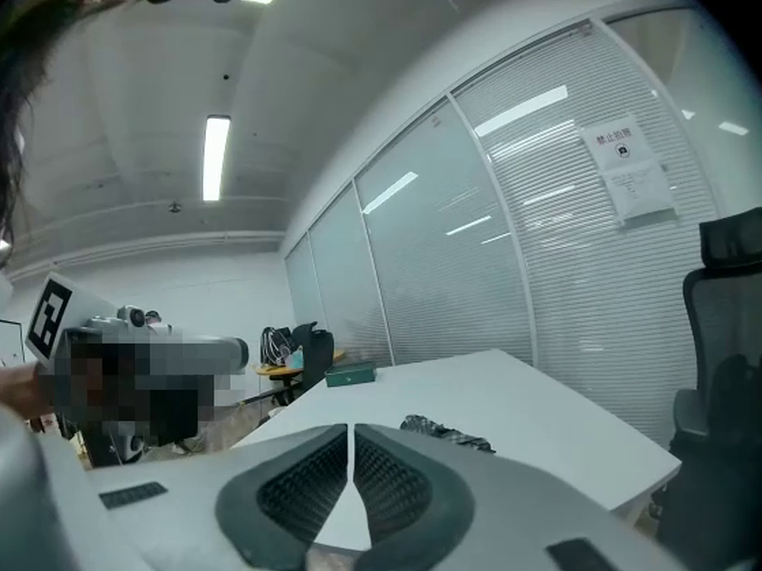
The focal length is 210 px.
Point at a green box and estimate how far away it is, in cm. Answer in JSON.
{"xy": [356, 372], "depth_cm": 93.1}
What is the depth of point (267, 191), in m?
2.73
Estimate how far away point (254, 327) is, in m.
2.83
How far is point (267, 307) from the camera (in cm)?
296.2
